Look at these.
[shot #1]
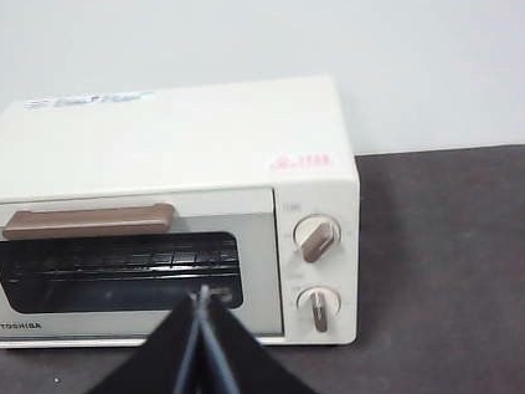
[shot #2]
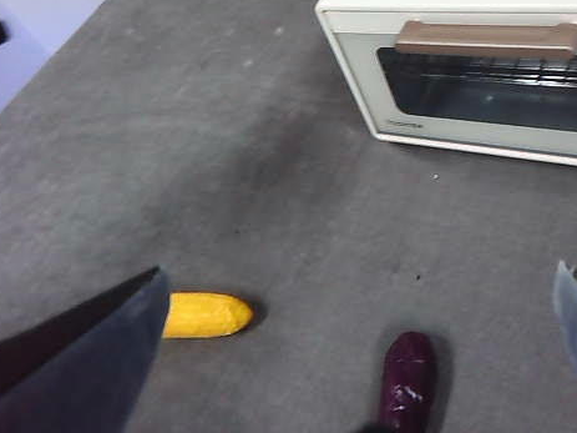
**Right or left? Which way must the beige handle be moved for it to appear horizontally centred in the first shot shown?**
Right

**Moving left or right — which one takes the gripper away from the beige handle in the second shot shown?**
Left

